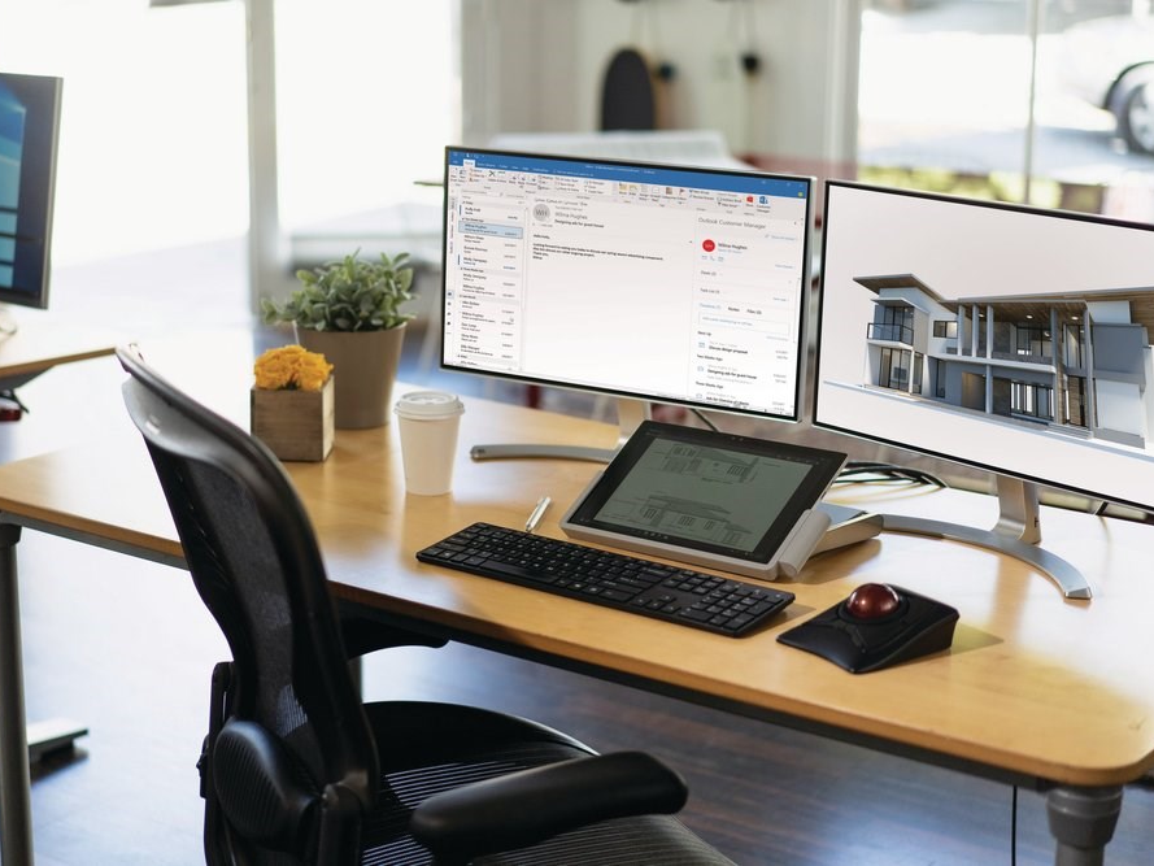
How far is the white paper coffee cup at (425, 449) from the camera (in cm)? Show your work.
Endpoints: (429, 390), (429, 496)
Actual size ≈ 14.6 cm
Size in the image = 496 - 390 = 106 px
Focal length ≈ 1540 px
Depth = focal length · actual size / size in the image = 1540 · 14.6 / 106 = 212.1 cm
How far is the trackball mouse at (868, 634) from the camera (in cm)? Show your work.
Endpoints: (796, 648), (947, 604)
Actual size ≈ 16.4 cm
Size in the image = √((947 - 796)² + (648 - 604)²) = 157 px
Depth = focal length · actual size / size in the image = 1540 · 16.4 / 157 = 160.9 cm
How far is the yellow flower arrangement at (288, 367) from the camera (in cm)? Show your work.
Endpoints: (253, 366), (332, 367)
Actual size ≈ 11.5 cm
Size in the image = √((332 - 253)² + (367 - 366)²) = 79 px
Depth = focal length · actual size / size in the image = 1540 · 11.5 / 79 = 224.2 cm
